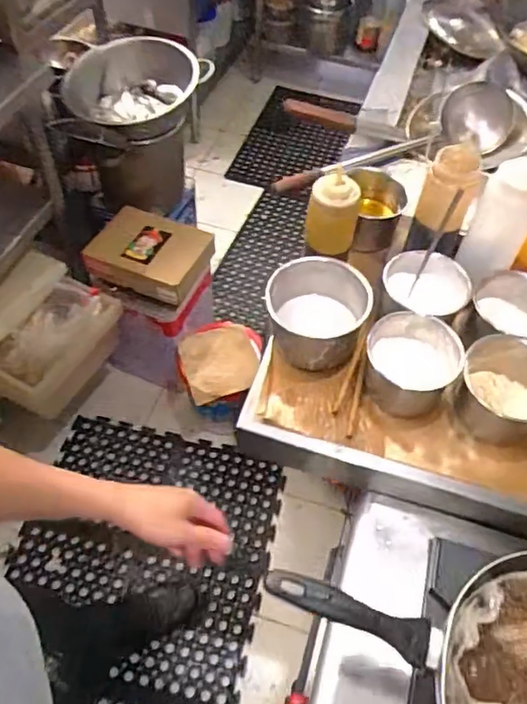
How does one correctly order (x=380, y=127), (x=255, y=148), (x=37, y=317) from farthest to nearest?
(x=255, y=148), (x=37, y=317), (x=380, y=127)

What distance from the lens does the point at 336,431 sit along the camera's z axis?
73.1cm

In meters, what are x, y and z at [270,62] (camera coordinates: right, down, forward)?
(0.032, -1.353, 2.566)

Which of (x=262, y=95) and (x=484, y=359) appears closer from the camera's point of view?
(x=484, y=359)

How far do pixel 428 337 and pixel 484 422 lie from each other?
0.431 ft

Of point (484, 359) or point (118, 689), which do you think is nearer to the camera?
point (484, 359)

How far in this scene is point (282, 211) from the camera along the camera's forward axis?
6.914 ft

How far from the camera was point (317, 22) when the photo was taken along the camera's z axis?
2.33 meters

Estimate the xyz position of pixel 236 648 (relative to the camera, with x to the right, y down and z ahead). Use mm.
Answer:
(-60, 668, 1287)

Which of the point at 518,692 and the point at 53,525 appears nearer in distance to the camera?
the point at 518,692

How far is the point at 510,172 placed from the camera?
68.2cm

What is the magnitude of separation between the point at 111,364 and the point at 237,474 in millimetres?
509

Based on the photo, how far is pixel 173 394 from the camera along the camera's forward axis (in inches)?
65.46

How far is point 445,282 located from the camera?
30.47 inches

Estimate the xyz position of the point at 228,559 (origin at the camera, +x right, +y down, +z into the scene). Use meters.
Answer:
(-0.086, 0.511, 1.403)

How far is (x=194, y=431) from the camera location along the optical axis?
1.63m

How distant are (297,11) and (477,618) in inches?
97.08

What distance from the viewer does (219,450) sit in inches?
60.77

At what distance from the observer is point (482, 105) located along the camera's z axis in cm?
111.1

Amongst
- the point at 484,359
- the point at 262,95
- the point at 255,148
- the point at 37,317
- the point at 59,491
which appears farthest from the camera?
the point at 262,95

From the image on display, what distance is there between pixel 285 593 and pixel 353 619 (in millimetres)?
70

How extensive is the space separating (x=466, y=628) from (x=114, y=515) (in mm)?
393

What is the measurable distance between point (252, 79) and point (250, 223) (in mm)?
1001
